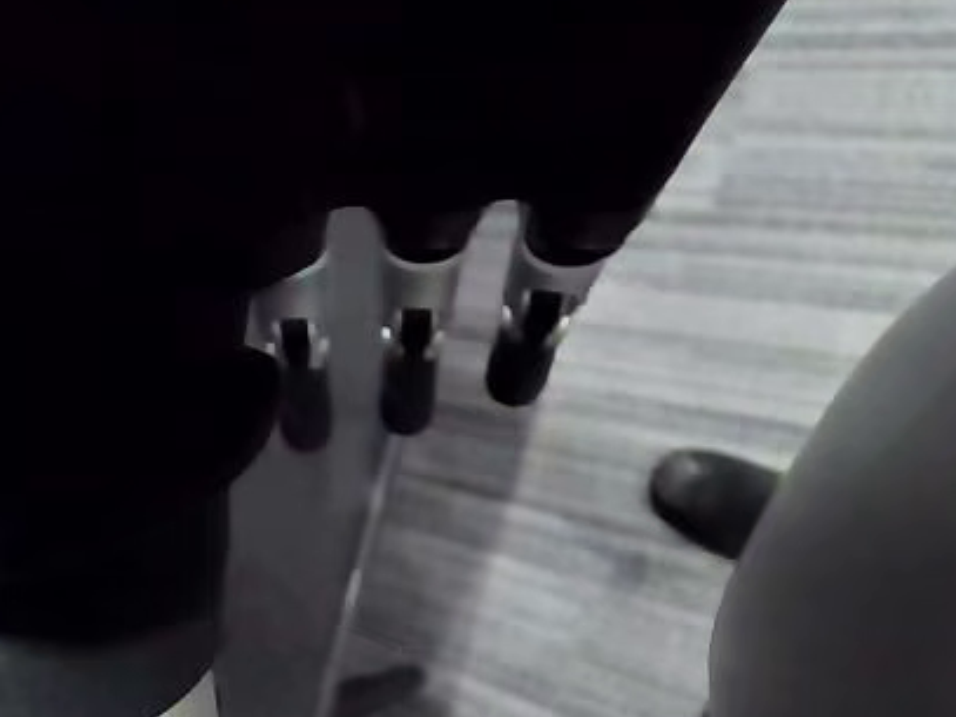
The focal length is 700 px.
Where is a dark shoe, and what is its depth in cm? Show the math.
Position in the image: (708, 494)
Edge pixels: (686, 536), (727, 454)
Size in the image = sqrt((727 - 686)**2 + (536 - 454)**2) = 92 px
Actual size ~ 7.0 cm
Distance = focal length * actual size / size in the image = 700 * 7.0 / 92 = 53.3 cm
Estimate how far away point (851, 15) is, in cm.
51.0
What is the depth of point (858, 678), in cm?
13.4
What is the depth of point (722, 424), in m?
0.546
